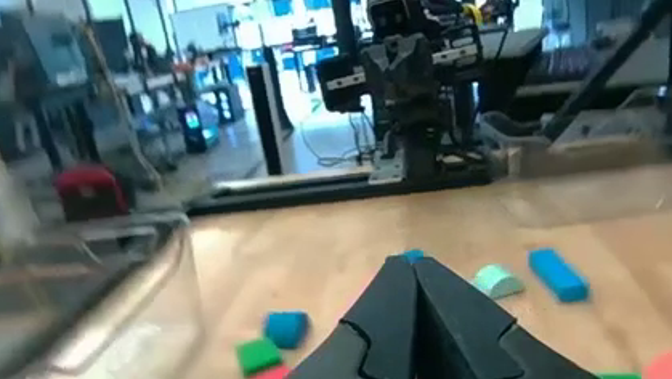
Q1. Taking image rows numbered from the top, is the row of the red block near (667, 371) minus the row of the blue block near (549, 267) negative or positive?
A1. positive

Q2. If this image were displayed mirrored, would the red block near (667, 371) show up on the right or left half?
A2. left

Q3. With pixel rows counted downward from the top edge, which has the smaller row number, the green block near (257, 352) or the blue block near (549, 267)?
A3. the blue block

Q4. If pixel size alone were used to judge real size, would that method underestimate or overestimate the red block near (667, 371) relative to the blue block near (549, 267)?
A4. overestimate

Q5. To back off from the red block near (667, 371), should the gripper head right or left in the camera's view?
A5. left

Q6. A curtain drawn across the picture starting from the right side would cover which first, the blue block near (549, 267) or the green block near (257, 352)?
A6. the blue block

